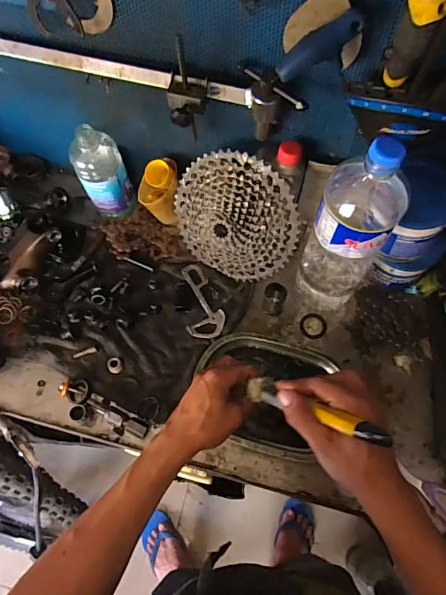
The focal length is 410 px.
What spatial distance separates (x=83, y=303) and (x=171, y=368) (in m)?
0.180

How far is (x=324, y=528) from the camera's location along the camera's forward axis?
48.49 inches

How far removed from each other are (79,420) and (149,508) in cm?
20.9

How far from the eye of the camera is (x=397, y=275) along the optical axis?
0.591m

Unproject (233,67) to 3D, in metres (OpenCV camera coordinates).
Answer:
(0.012, -0.264, 0.469)

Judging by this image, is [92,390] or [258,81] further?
[92,390]

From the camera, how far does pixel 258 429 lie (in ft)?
1.858

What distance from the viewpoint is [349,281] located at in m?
0.625

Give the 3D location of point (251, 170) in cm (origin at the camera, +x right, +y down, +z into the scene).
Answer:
(3.9, -17.2, 55.4)

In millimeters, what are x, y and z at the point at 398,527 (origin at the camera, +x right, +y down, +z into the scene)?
(157, 205, 364)

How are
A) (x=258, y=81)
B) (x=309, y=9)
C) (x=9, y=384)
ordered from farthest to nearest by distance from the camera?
(x=9, y=384)
(x=258, y=81)
(x=309, y=9)

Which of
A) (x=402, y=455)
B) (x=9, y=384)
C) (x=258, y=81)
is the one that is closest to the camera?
(x=258, y=81)

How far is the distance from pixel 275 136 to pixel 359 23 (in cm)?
19.4

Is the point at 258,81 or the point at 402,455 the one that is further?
the point at 402,455

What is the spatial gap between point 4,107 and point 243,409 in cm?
59.7

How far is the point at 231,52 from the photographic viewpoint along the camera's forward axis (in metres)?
0.460

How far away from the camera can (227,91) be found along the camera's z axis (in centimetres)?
48.5

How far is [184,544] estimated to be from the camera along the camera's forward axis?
1224mm

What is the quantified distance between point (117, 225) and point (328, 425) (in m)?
0.478

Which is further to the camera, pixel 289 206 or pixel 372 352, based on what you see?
pixel 372 352

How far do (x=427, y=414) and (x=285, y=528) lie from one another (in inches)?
33.20

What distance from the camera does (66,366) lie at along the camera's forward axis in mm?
606

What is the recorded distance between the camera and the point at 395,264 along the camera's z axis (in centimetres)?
57.6
